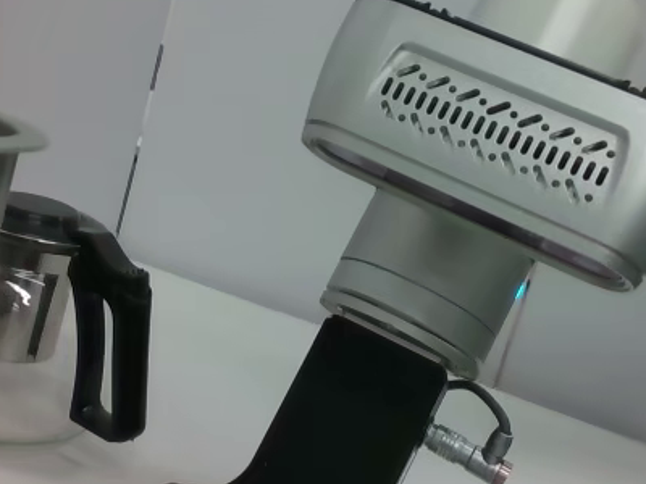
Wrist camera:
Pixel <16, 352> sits 52.5 cm from the camera.
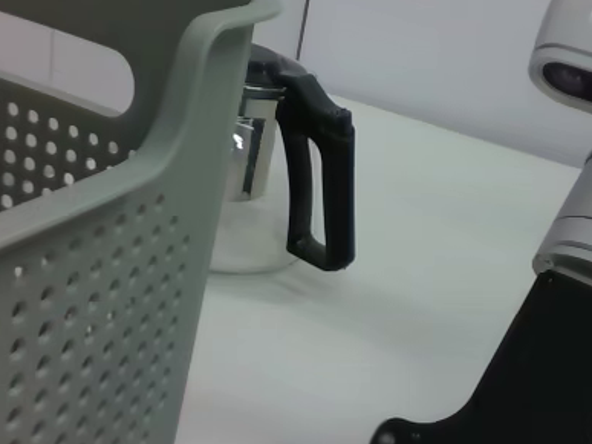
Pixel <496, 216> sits 70.2 cm from the camera.
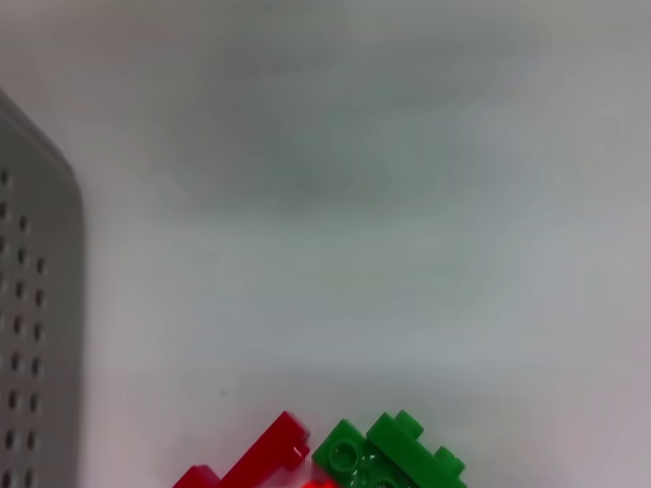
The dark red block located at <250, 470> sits 19.0 cm from the camera.
